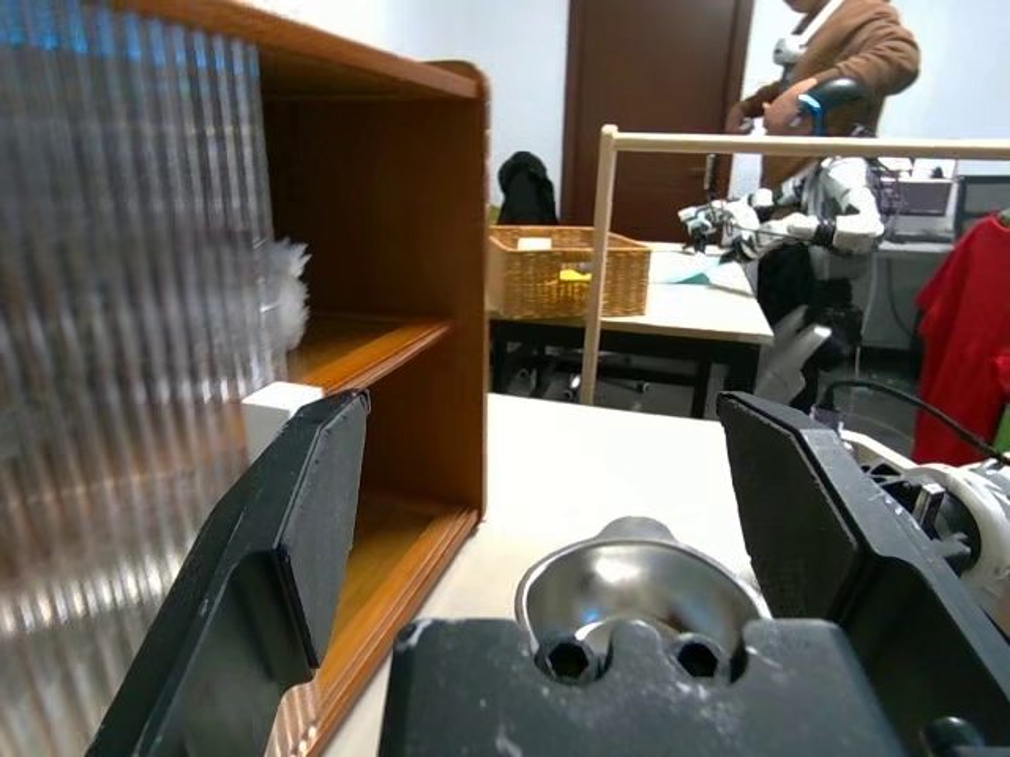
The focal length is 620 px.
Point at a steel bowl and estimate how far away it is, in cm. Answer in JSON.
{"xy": [633, 571], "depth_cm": 39.0}
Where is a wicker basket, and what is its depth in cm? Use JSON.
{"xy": [531, 283], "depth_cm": 113.0}
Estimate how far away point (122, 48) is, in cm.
16.7
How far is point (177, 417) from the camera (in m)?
0.199
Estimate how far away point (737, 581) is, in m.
0.359
